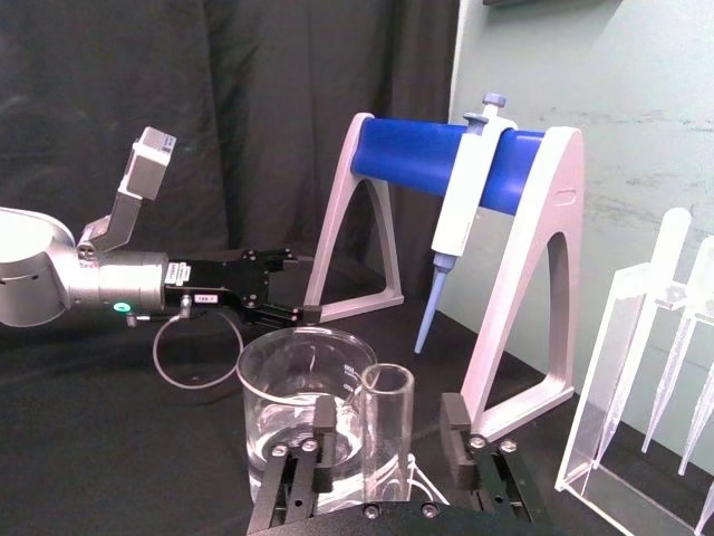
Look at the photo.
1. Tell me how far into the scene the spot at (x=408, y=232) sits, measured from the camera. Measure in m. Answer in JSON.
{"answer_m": 1.05}
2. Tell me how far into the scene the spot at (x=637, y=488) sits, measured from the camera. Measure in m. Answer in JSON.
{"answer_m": 0.36}
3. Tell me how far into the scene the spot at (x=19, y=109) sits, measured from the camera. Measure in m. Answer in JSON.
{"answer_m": 0.67}
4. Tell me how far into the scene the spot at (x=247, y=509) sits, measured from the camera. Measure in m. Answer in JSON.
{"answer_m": 0.33}
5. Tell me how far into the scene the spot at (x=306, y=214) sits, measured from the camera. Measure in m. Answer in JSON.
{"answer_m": 0.96}
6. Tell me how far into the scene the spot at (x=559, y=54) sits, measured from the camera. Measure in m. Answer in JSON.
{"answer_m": 0.74}
